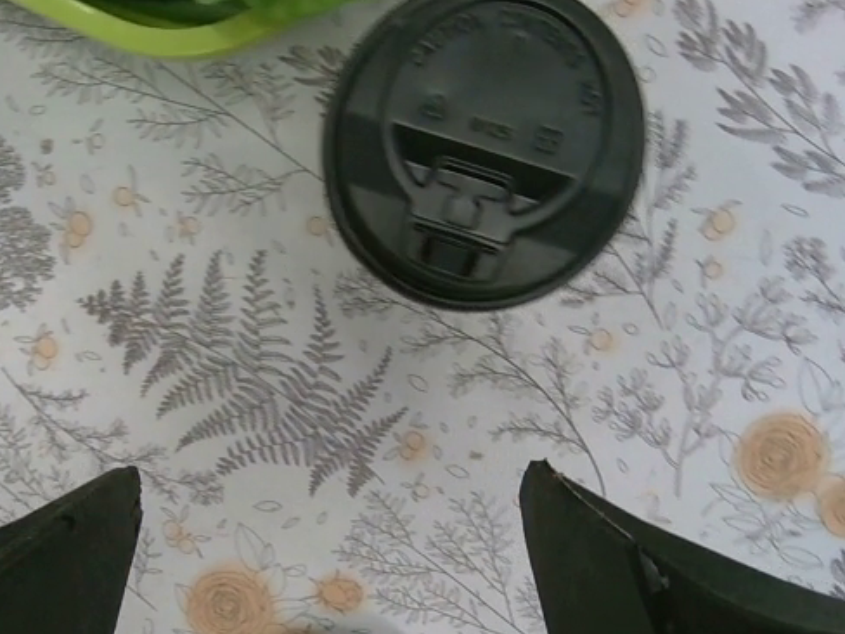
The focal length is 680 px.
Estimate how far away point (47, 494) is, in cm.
33.4
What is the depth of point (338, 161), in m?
0.185
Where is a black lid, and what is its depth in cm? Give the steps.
Position in the image: (483, 132)
Opposite edges: (324, 143), (643, 143)
Size in pixels = 643 - 324 = 319 px
Physical size ≈ 8.5 cm
Distance = focal length · physical size / size in pixels = 680 · 8.5 / 319 = 18.1 cm
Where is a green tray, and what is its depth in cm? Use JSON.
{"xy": [215, 40], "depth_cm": 21.6}
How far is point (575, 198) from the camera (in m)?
0.179
